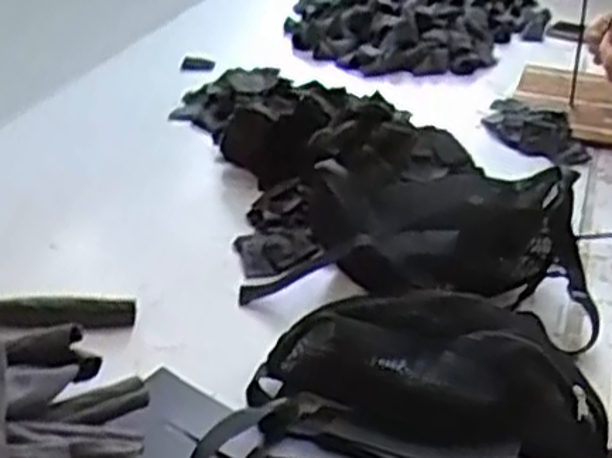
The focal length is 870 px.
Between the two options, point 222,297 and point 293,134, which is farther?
point 293,134

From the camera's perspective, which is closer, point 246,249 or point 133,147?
point 246,249

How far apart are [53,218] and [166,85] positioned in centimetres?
28.1

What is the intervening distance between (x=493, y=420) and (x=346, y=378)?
0.128m

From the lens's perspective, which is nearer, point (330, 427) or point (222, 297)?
point (330, 427)

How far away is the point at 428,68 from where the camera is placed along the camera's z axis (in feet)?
4.745

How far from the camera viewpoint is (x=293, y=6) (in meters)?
1.702

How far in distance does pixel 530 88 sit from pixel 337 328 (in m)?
0.770

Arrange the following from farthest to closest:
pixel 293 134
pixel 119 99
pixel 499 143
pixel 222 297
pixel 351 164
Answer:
pixel 119 99 > pixel 499 143 > pixel 293 134 > pixel 351 164 > pixel 222 297

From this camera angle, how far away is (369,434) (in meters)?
0.691

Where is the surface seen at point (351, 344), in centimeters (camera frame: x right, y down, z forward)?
(3.8, 9.7, 73.7)

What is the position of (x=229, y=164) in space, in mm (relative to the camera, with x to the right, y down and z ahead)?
(-97, -82, 1124)

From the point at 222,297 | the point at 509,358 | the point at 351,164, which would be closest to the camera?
the point at 509,358

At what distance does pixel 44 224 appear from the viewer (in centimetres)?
123.0

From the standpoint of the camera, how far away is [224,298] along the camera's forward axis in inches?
34.84

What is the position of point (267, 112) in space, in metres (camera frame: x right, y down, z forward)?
(-0.048, -0.146, 1.102)

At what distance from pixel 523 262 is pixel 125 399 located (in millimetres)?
421

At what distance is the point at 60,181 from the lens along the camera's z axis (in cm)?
127.5

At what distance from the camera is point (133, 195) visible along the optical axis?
3.988 ft

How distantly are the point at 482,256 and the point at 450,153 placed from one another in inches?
6.37

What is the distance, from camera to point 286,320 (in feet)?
2.916

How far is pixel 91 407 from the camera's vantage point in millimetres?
697

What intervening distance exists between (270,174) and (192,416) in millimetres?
414
